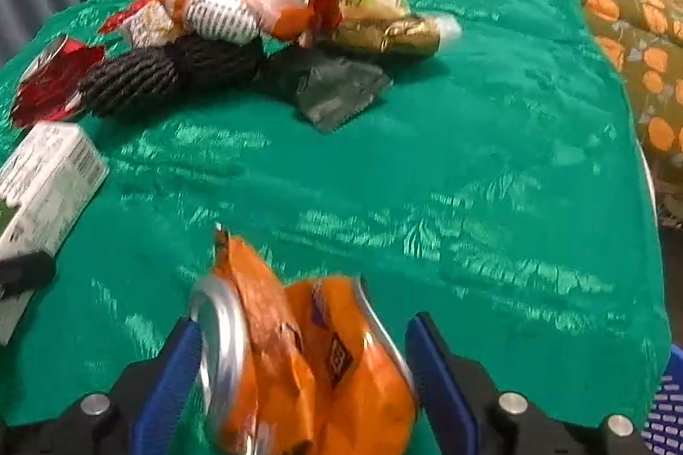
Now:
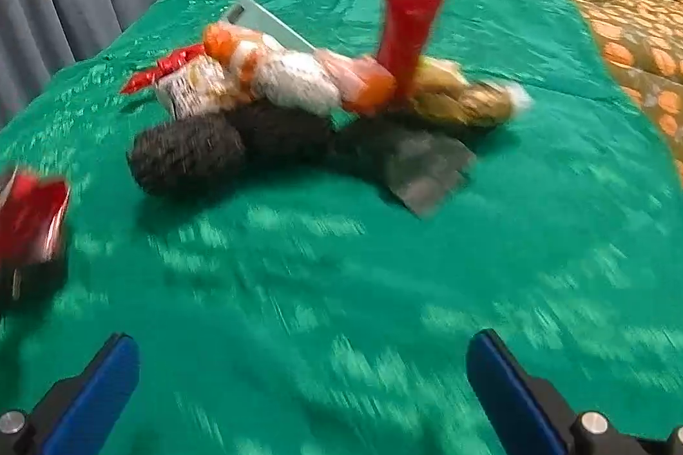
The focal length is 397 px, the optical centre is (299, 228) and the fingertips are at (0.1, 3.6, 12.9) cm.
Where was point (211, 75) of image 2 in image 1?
[162, 13]
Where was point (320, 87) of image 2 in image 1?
[238, 20]
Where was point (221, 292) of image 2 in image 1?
[142, 196]
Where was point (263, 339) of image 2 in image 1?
[164, 233]
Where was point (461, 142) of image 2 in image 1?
[382, 69]
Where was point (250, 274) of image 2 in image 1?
[163, 181]
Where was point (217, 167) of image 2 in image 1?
[151, 92]
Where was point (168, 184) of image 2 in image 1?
[110, 107]
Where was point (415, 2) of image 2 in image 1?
out of view
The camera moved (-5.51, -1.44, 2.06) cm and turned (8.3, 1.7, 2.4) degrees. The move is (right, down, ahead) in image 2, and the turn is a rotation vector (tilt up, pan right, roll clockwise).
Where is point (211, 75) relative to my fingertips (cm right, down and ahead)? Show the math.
Same point in image 1: (162, 13)
Lens distortion: too large to triangulate
Depth by eye ≈ 24.4 cm
Right of the camera ≈ -5.9 cm
Down from the camera ≈ -10.1 cm
Offset = (right, down, depth) - fingertips = (-5.9, -10.1, 24.4) - (0.1, 3.6, 12.9) = (-6.0, -13.7, 11.5) cm
If I closed now, would that point be between the fingertips? no
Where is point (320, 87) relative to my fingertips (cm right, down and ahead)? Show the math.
Same point in image 1: (238, 20)
Lens distortion: too large to triangulate
Depth by eye ≈ 19.0 cm
Right of the camera ≈ 1.0 cm
Down from the camera ≈ -7.1 cm
Offset = (right, down, depth) - fingertips = (1.0, -7.1, 19.0) - (0.1, 3.6, 12.9) = (0.9, -10.7, 6.1) cm
If I closed now, would that point be between the fingertips? no
